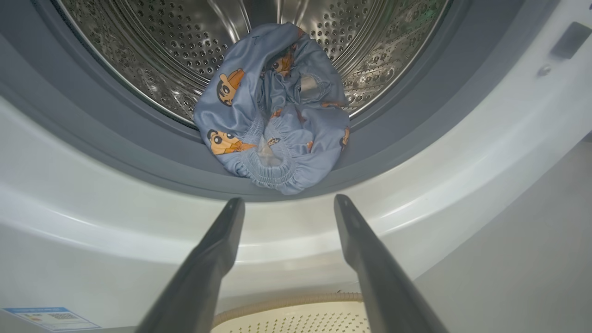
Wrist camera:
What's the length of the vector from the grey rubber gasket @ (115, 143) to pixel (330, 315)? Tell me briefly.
~35 cm
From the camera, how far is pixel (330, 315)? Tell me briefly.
33 cm, roughly.
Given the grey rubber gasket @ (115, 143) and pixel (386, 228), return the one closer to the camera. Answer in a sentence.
Pretty sure it's the grey rubber gasket @ (115, 143).
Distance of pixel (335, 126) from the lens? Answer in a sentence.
The depth is 21 cm.
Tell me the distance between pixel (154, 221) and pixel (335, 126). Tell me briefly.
~18 cm
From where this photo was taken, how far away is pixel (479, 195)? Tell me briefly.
About 23 cm.
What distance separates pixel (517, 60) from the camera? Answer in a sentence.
Pixel (517, 60) sits about 15 cm away.
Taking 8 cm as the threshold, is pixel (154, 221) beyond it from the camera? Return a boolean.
True
